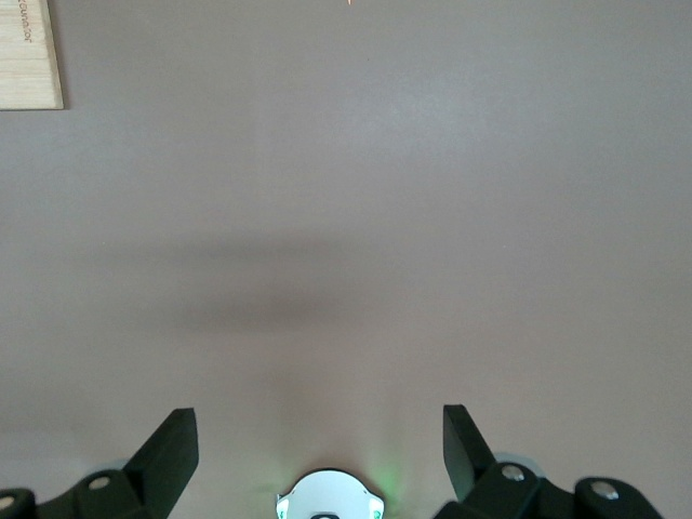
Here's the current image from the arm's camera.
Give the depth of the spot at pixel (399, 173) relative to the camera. ~616 mm.
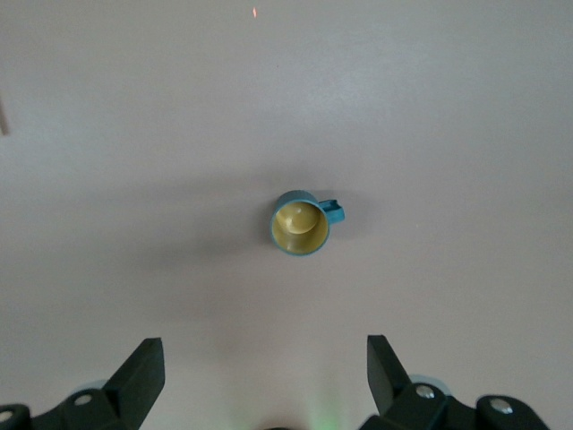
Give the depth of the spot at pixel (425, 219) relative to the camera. ~573 mm.
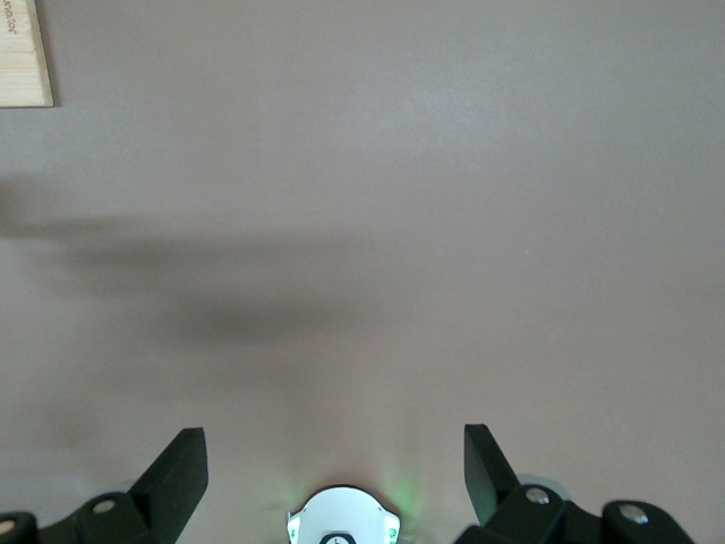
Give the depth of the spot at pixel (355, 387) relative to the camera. ~686 mm.
